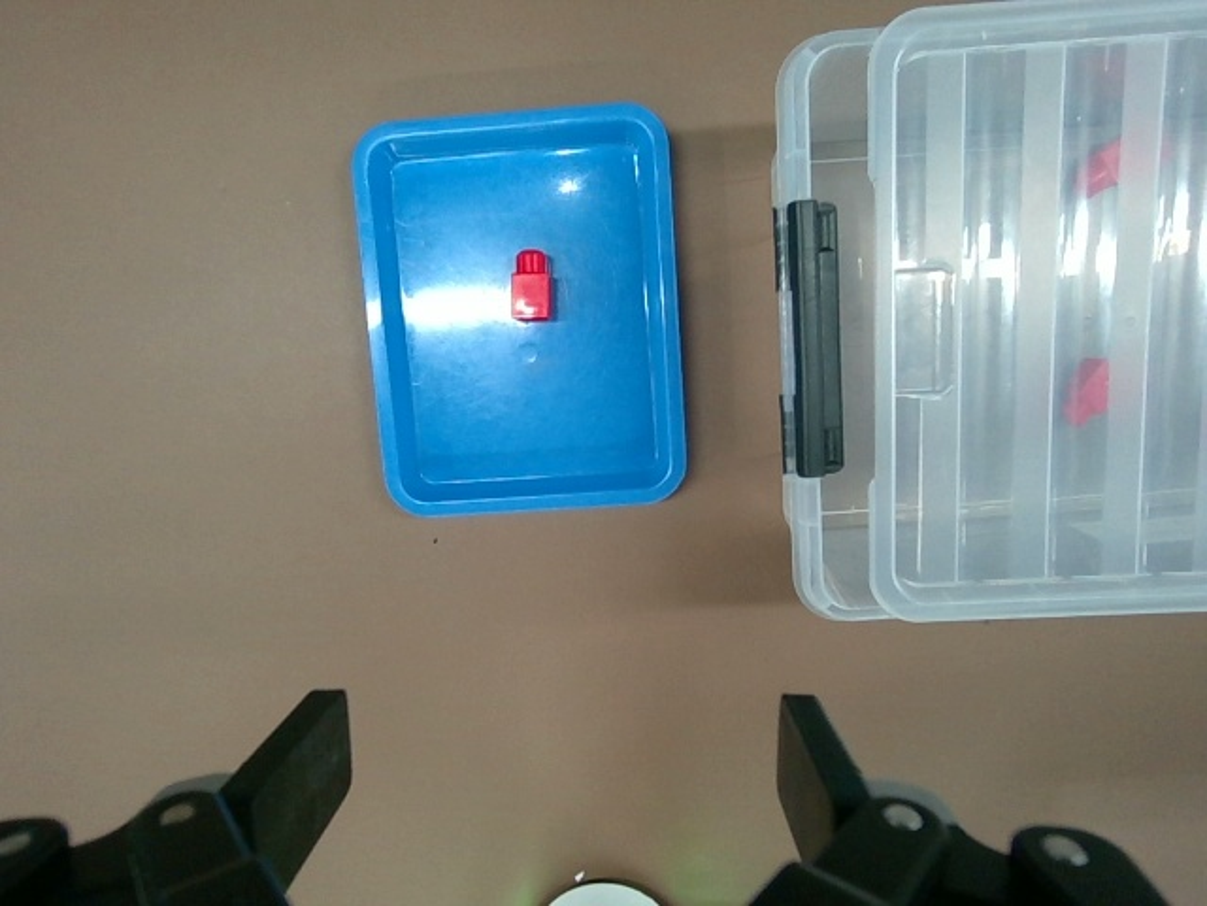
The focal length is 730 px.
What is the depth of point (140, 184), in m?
0.632
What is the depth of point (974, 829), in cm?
70.5
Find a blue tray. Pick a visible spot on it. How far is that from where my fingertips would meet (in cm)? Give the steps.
Where the fingertips would meet: at (563, 737), depth ≈ 16.4 cm
Blue tray: at (504, 414), depth ≈ 65.6 cm
Ahead = object depth - fingertip depth = 65.6 - 16.4 = 49.2 cm
Right of the fingertips ≈ -8.4 cm
Down from the fingertips ≈ -10.4 cm
Total distance = sqrt(ahead^2 + right^2 + down^2) = sqrt(49.2^2 + (-8.4)^2 + (-10.4)^2) = 51.0 cm
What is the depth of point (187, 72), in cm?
61.9
